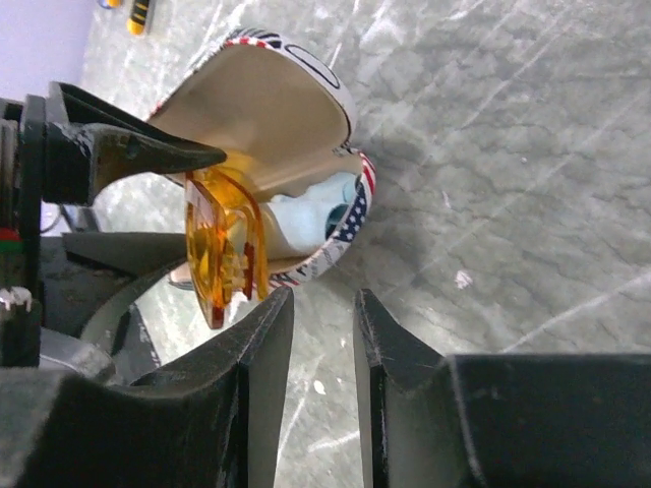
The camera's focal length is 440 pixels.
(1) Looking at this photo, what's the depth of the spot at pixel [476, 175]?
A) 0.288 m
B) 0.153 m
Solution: B) 0.153 m
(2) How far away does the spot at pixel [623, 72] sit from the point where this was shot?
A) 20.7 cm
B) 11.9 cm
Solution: B) 11.9 cm
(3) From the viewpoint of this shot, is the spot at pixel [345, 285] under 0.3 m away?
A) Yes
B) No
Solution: A) Yes
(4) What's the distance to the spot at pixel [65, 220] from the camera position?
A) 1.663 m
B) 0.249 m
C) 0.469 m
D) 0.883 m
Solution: C) 0.469 m
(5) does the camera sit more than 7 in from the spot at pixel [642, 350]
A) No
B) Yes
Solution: A) No
